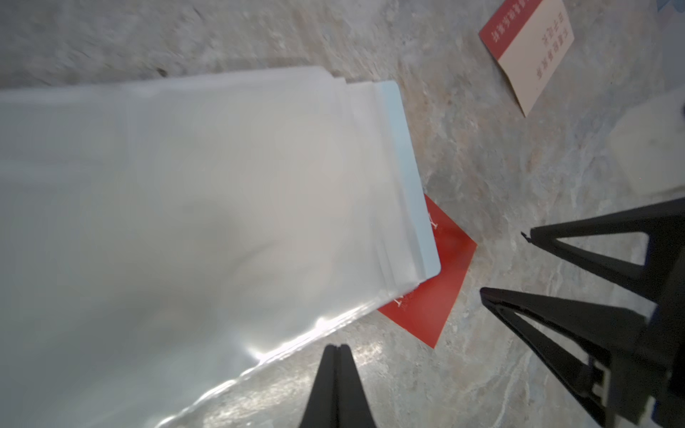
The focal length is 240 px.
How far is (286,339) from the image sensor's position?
13.3 centimetres

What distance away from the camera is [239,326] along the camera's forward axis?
12.3 cm

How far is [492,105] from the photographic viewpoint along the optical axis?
22.8cm

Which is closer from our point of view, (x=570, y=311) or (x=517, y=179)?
(x=570, y=311)

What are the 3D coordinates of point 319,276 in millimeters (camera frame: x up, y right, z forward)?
(-33, -11, 144)

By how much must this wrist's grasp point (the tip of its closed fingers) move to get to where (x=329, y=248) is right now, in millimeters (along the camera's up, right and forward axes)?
(33, -5, 55)

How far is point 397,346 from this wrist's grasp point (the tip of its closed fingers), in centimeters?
10.2

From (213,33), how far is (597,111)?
434 millimetres

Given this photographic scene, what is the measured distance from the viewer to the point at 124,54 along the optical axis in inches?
4.81

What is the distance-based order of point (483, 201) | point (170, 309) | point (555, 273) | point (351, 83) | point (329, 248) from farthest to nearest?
1. point (555, 273)
2. point (483, 201)
3. point (351, 83)
4. point (329, 248)
5. point (170, 309)

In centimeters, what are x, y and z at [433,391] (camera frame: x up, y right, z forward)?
(-13.0, 7.6, 19.1)

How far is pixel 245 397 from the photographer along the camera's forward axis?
0.139 m

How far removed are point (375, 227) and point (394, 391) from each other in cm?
11.5

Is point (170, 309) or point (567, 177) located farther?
point (567, 177)

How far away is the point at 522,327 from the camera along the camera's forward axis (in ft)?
0.515

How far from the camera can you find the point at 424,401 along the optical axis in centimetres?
18.7

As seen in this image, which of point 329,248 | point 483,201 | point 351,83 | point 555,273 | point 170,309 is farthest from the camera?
point 555,273

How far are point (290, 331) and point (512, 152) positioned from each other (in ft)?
0.835

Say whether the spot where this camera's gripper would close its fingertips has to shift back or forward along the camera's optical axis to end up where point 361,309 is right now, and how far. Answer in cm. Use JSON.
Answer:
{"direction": "forward", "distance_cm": 5.8}

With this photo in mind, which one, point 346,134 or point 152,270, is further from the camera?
point 346,134

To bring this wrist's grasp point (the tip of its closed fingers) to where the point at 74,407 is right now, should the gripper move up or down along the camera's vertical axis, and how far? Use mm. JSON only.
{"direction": "down", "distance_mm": 23}

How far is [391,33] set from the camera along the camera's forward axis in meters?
0.186

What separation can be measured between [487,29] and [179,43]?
0.260 metres

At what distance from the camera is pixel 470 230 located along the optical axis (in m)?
0.212

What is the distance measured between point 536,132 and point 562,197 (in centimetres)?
7.8

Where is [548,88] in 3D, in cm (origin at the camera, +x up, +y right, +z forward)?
(13.3, 23.2, 26.3)

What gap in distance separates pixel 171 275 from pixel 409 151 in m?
0.171
